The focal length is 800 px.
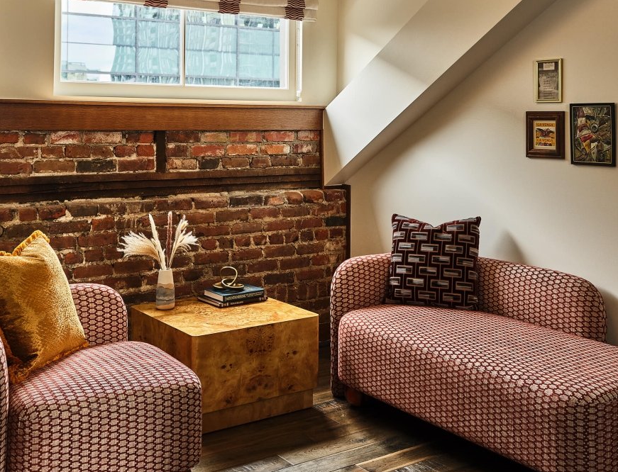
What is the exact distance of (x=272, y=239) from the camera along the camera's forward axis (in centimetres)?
456

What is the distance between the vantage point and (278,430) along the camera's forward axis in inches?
139

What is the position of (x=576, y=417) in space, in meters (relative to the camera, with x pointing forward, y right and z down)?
(2.66, 0.90, 0.61)

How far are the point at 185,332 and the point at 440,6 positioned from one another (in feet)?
6.38

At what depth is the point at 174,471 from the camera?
2.82 m

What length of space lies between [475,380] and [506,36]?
5.48 ft

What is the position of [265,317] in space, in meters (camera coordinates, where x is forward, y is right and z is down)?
(3.69, -0.20, 0.38)

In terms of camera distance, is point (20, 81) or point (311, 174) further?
point (311, 174)

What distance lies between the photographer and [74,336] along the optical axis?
3059 millimetres

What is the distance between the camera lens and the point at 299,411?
3758 millimetres

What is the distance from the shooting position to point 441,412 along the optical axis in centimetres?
321

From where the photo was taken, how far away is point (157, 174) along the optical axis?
13.5 feet

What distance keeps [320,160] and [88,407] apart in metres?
2.45

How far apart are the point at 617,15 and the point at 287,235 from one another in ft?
7.02

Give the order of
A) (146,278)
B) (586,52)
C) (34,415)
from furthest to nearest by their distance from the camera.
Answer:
(146,278), (586,52), (34,415)

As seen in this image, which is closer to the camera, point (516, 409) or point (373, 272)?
point (516, 409)

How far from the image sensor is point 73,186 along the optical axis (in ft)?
12.8

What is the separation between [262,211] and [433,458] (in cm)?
183

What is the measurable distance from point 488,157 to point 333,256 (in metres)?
1.25

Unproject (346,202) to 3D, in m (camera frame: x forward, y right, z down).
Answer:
(4.82, 0.23, -0.20)

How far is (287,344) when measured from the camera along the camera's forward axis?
3665mm

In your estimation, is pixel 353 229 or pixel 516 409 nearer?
pixel 516 409

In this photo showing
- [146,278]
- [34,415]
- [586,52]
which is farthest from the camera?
[146,278]
